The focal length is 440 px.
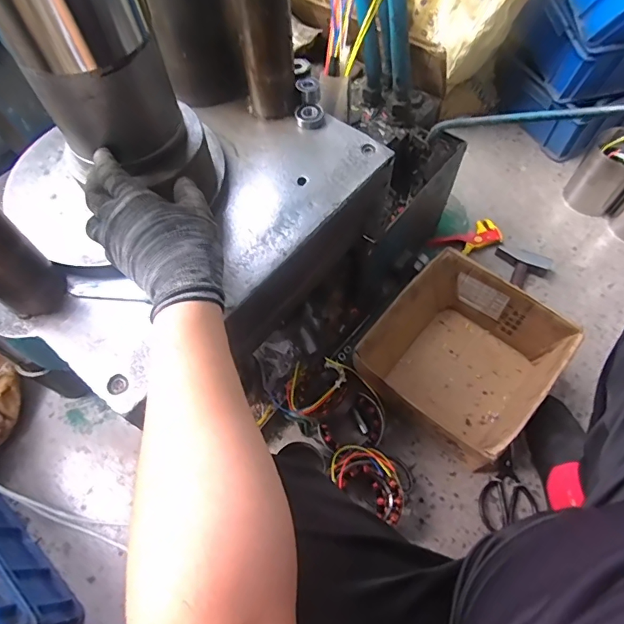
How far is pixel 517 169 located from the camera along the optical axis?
120.4 centimetres

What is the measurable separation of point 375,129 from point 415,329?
0.39 m

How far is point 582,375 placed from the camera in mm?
911

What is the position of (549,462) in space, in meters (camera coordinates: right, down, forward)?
(0.415, 0.262, 0.773)

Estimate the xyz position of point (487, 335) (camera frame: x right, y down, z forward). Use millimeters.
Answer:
(369, 49, 931)

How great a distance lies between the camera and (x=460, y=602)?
1.305 feet

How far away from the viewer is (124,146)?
0.43m

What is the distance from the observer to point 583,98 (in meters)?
1.10

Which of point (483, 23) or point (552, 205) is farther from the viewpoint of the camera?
point (552, 205)

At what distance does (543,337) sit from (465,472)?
295 mm

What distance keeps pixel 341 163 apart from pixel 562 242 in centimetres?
74.9

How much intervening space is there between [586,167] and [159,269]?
107.3 cm

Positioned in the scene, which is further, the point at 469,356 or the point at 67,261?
the point at 469,356

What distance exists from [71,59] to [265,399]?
653mm

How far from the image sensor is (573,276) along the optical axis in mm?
1022

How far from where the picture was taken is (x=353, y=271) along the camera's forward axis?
2.972 feet

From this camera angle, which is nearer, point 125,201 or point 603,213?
point 125,201

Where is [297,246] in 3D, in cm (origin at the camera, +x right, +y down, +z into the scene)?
(-1.7, -7.7, 52.1)

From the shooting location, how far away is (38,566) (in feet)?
2.46

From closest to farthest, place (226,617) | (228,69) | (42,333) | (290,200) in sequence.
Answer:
(226,617) → (42,333) → (290,200) → (228,69)

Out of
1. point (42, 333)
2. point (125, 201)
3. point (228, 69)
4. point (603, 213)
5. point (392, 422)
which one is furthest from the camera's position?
point (603, 213)

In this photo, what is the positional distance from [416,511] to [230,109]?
28.79 inches

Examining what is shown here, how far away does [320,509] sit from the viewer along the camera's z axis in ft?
1.21
